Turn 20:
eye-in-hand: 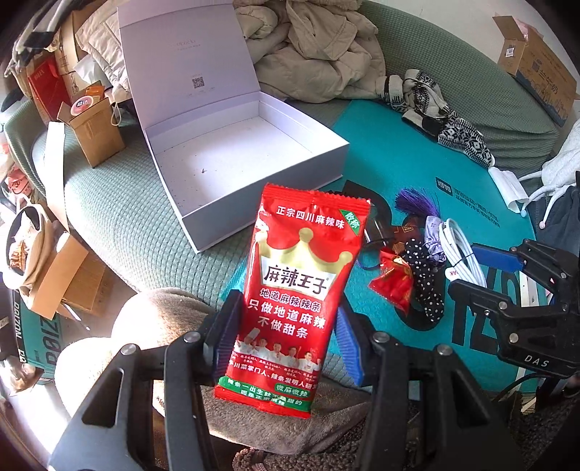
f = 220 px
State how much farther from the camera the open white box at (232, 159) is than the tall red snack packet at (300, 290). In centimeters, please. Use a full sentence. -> Along the optical axis, the open white box at (232, 159) is offset behind the tall red snack packet at (300, 290) by 27.5 centimeters.
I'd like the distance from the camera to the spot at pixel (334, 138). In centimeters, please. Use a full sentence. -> Relative to the camera, the spot at pixel (334, 138) sits at a depth of 32.5 centimeters.
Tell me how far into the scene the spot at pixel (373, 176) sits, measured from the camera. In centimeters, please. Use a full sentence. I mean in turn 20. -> The distance from the camera to the spot at pixel (373, 176) is 36.2 centimeters.
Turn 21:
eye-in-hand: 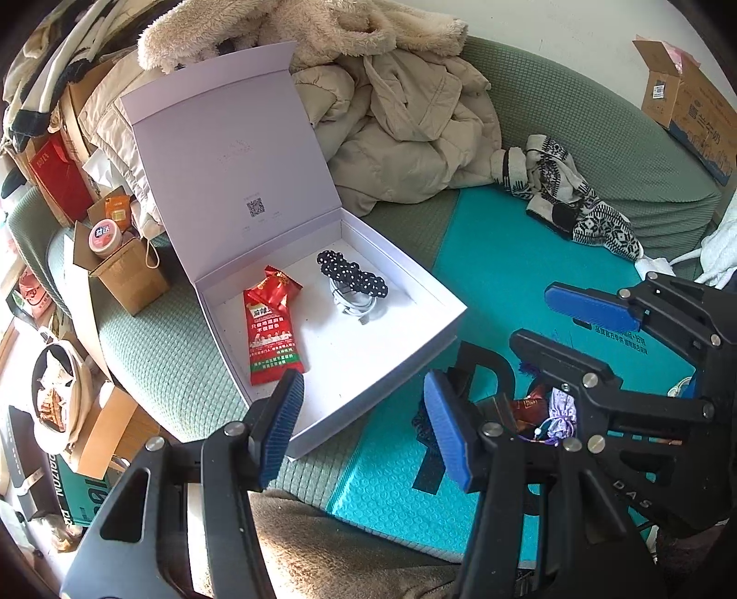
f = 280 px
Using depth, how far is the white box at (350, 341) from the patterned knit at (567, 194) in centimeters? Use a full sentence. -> As the crow flies, the white box at (350, 341) to the patterned knit at (567, 194) is 64.6 centimeters.
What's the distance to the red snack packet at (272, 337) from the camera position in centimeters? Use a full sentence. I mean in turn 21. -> From where the picture was taken, the red snack packet at (272, 337) is about 36.8 centimeters away.
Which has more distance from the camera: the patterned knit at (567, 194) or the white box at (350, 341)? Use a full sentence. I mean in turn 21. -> Between the white box at (350, 341) and the patterned knit at (567, 194), the object deeper in the scene is the patterned knit.
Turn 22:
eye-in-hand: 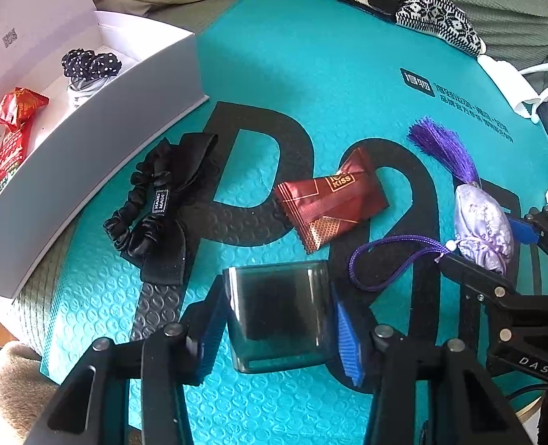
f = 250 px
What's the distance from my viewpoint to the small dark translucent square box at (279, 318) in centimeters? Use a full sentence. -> From the lens, the small dark translucent square box at (279, 318) is about 10.3 centimeters away.
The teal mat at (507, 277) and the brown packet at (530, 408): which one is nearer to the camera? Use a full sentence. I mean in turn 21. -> Between the teal mat at (507, 277) and the brown packet at (530, 408), the lens is nearest to the brown packet.
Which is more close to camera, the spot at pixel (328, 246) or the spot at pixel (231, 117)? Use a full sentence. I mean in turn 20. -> Of the spot at pixel (328, 246) and the spot at pixel (231, 117), the lower depth value goes to the spot at pixel (328, 246).
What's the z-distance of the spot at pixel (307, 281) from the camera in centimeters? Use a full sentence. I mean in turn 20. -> The estimated depth of the spot at pixel (307, 281) from the camera is 10.4 centimeters.
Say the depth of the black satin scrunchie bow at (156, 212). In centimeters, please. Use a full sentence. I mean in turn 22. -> The black satin scrunchie bow at (156, 212) lies at roughly 14.9 centimeters from the camera.
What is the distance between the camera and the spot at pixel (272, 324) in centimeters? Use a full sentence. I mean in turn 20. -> The camera sees the spot at pixel (272, 324) at a depth of 10.2 centimeters.
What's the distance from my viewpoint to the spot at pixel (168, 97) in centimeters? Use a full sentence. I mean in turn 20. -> The camera depth at the spot at pixel (168, 97) is 32.4 centimeters.
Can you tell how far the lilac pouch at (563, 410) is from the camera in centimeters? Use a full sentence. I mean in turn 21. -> Looking through the camera, the lilac pouch at (563, 410) is about 27.5 centimeters away.
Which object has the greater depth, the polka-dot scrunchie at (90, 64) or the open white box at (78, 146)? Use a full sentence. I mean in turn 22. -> Between the polka-dot scrunchie at (90, 64) and the open white box at (78, 146), the object deeper in the scene is the polka-dot scrunchie.
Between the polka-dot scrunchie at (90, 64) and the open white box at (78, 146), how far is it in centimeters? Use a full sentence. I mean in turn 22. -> The open white box at (78, 146) and the polka-dot scrunchie at (90, 64) sit about 14.7 centimeters from each other.
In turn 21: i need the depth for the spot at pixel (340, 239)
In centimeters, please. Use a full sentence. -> The spot at pixel (340, 239) is at a depth of 50.4 centimeters.
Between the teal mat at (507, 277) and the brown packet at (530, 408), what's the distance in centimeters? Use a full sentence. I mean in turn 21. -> A straight line from the teal mat at (507, 277) to the brown packet at (530, 408) would be 24.2 centimeters long.
